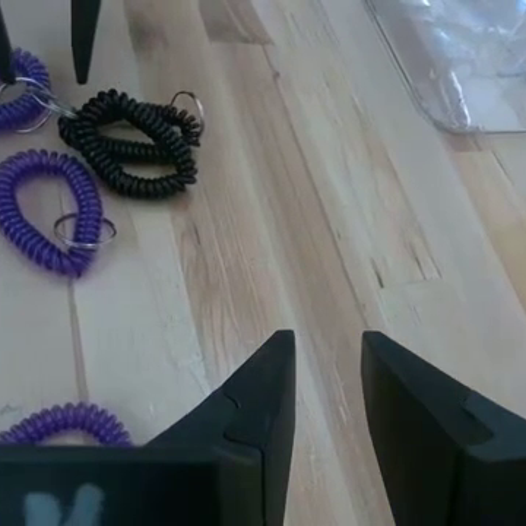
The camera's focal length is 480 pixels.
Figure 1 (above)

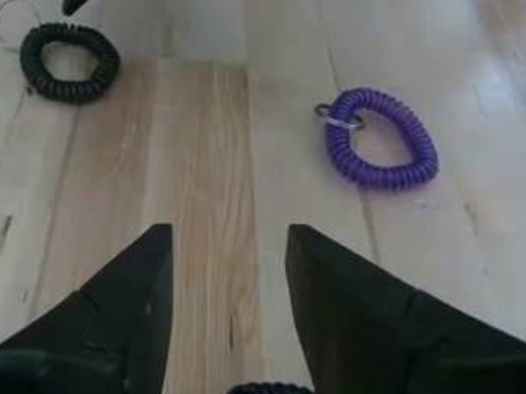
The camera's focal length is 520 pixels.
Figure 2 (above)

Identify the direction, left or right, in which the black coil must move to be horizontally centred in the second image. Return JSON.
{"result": "right"}

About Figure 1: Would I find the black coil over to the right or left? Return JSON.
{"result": "left"}

